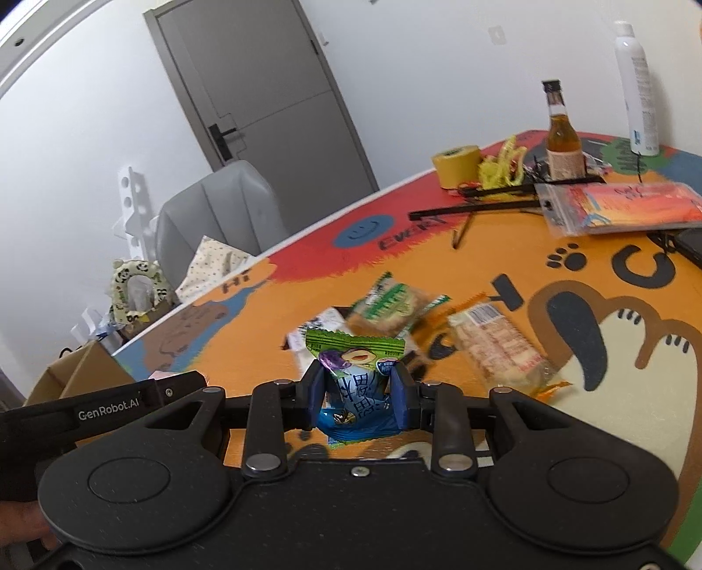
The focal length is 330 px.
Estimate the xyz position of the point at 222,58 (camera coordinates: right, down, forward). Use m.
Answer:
(-0.789, -1.329, 1.420)

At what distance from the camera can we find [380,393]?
12.7 cm

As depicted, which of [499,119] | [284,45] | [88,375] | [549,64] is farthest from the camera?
[284,45]

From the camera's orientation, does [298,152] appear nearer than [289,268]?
No

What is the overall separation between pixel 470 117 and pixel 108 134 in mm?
1901

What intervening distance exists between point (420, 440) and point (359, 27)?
1.562m

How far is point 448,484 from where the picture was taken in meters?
0.051

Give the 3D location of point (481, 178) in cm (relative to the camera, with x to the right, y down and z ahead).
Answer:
(16.9, -15.5, 41.8)

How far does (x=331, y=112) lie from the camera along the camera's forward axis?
1.790 metres

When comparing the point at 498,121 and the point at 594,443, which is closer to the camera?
the point at 594,443

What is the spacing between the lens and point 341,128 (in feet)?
6.084

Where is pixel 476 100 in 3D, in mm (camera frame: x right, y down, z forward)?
(357, -584, 845)

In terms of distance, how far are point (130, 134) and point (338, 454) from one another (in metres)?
2.039

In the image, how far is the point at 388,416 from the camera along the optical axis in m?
0.125

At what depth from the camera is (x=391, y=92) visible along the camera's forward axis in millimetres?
1259

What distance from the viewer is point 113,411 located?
0.106 metres

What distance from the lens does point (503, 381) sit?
6.70 inches

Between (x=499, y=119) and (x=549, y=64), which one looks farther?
(x=499, y=119)

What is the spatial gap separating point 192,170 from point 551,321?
1945 millimetres

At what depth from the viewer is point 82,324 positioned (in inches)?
59.70

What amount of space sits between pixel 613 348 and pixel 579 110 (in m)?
0.670

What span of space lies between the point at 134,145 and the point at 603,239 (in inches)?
82.23

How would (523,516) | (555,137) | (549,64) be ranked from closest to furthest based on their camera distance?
(523,516) < (555,137) < (549,64)
